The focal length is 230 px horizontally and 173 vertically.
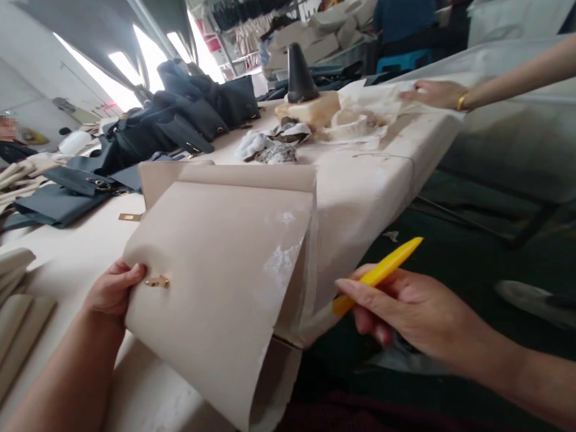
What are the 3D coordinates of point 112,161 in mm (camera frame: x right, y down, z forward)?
(-731, -302, 836)

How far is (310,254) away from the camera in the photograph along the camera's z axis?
322 mm

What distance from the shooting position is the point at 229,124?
0.864m

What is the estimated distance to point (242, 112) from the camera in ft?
2.739

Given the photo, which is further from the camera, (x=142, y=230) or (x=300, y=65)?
(x=300, y=65)

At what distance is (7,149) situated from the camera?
1.561 meters

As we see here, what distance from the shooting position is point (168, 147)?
86.9 centimetres

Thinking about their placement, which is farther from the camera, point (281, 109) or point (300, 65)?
point (281, 109)

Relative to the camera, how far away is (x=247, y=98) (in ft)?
2.654

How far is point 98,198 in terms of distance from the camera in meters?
0.618

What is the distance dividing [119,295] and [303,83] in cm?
60.3

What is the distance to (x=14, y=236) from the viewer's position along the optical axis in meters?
0.629

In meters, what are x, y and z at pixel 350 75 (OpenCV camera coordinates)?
(0.300, -0.913, 1.157)

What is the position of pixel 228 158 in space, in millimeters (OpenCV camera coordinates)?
(-174, -226, 655)

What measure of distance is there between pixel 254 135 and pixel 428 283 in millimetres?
538

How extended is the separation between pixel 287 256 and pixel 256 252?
0.028 metres

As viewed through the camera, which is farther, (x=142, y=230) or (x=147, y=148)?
(x=147, y=148)

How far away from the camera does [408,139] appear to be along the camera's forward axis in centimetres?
48.7

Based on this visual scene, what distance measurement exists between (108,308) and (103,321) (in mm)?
21

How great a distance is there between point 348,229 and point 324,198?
0.276 ft

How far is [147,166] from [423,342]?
0.445 metres

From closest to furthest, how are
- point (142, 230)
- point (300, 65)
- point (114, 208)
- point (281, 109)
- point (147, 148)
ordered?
point (142, 230)
point (300, 65)
point (281, 109)
point (114, 208)
point (147, 148)

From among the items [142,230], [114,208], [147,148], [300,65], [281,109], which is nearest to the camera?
[142,230]
